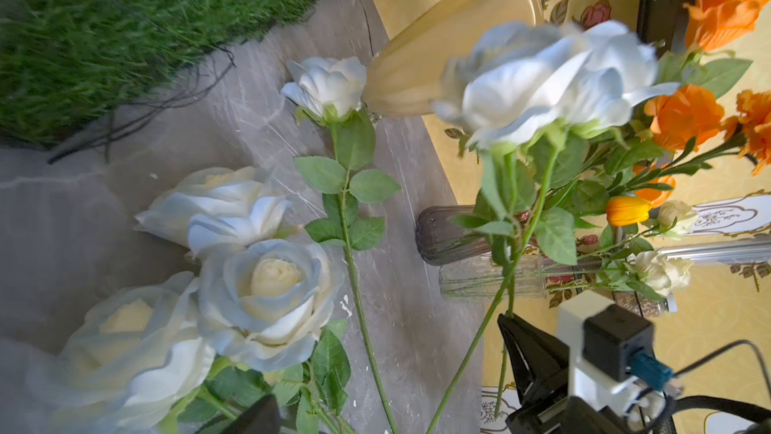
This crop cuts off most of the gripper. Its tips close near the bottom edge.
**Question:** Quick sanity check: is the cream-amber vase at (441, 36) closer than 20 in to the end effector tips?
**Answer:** Yes

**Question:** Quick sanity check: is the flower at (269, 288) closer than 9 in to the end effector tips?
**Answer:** Yes

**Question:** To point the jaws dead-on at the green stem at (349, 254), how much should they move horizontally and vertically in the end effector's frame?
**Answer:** 3.1 in to the left; 2.8 in down

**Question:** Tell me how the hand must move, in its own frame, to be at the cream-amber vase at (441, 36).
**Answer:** 0.9 in to the right; 5.2 in up; 10.5 in forward

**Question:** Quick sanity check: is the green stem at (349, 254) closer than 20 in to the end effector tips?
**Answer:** Yes

